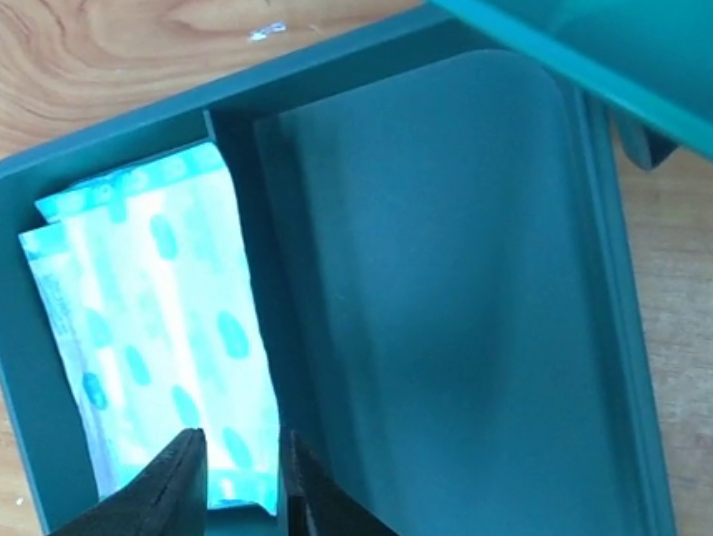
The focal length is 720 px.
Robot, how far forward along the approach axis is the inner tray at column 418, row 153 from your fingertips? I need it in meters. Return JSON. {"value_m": 0.064}
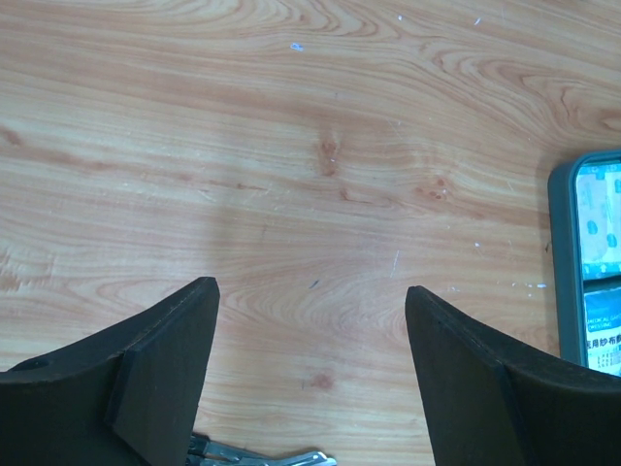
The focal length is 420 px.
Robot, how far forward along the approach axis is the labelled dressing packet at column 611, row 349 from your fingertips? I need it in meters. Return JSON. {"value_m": 0.075}
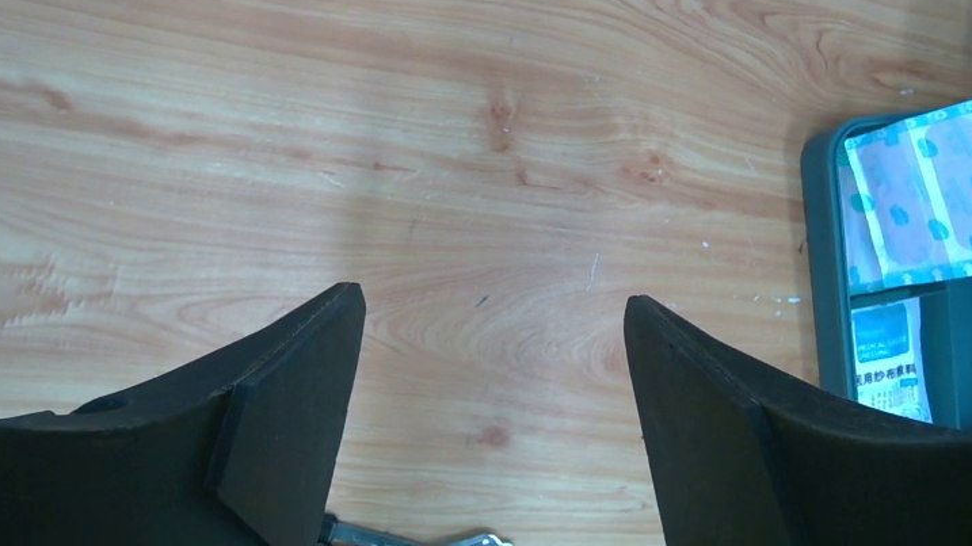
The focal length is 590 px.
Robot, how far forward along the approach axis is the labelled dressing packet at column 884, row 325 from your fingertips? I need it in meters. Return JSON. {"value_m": 0.103}
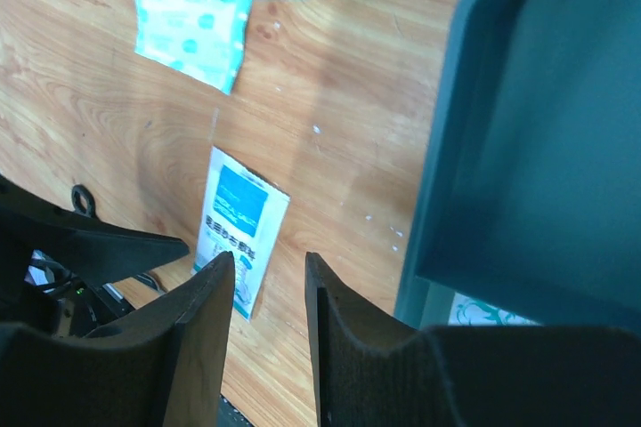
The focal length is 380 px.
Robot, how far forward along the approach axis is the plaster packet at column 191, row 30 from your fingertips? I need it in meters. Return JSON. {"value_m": 0.127}
